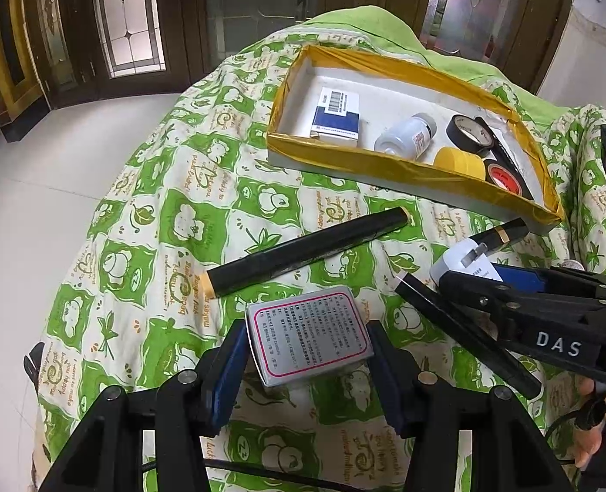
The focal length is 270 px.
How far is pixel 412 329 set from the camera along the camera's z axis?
5.85 inches

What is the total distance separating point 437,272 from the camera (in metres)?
0.160

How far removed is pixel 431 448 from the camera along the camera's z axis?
46mm

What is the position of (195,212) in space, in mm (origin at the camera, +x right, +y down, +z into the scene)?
(-67, -21, 156)

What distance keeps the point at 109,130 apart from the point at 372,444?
153.1cm

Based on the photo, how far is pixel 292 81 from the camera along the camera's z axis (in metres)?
0.222

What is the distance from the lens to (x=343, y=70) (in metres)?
0.278

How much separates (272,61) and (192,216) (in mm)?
262

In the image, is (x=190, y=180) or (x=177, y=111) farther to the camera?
(x=177, y=111)

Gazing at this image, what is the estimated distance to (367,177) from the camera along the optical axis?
19.5 centimetres

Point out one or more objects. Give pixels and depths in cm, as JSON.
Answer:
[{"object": "thin black pen", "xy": [467, 334], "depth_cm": 13.8}, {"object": "pink-framed label", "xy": [309, 341], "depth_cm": 9.8}]

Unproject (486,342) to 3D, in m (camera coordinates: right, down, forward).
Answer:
(0.118, 0.061, 0.134)

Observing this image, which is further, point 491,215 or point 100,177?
point 100,177

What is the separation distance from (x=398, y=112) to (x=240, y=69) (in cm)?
20.5

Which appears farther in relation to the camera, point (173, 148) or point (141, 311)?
point (173, 148)

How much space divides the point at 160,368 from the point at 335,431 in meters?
0.093

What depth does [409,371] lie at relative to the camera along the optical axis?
0.078m

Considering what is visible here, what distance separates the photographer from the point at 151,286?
0.128m
